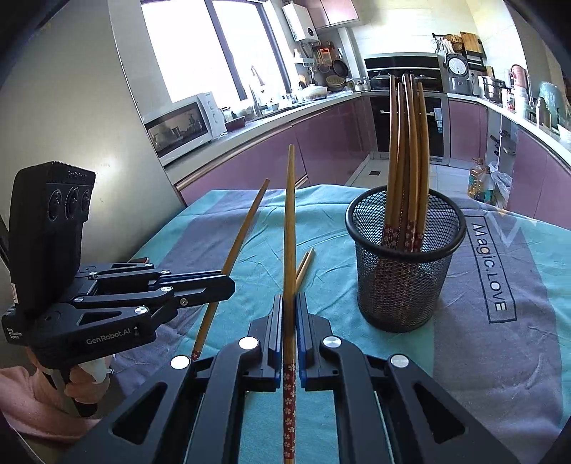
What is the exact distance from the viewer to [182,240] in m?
0.388

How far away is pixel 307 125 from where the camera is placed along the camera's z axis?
112.2 centimetres

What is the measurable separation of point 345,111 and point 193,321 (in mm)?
1882

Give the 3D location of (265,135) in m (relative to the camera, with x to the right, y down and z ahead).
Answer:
(-0.098, -0.500, 0.889)

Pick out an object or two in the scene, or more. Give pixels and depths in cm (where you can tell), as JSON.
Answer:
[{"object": "microwave", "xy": [178, 129], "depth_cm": 73.2}, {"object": "mesh cup", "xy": [407, 285]}]

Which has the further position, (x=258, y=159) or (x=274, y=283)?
(x=258, y=159)

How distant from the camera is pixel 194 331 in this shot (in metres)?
0.221

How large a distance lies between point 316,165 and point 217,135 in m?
0.648

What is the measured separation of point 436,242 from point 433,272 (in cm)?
4.5

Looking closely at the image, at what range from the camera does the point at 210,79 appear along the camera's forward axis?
118.9 cm

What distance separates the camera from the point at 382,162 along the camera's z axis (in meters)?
2.033

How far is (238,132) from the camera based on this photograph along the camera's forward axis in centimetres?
85.6

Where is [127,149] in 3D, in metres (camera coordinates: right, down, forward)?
(-0.385, -0.238, 0.386)

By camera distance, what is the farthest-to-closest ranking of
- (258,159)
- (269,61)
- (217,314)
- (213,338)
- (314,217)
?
(269,61)
(258,159)
(314,217)
(217,314)
(213,338)

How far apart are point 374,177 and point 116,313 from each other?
2.081m

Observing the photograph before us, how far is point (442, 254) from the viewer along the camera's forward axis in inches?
3.92

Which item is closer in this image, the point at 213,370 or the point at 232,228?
the point at 213,370

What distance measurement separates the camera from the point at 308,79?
70.01 inches
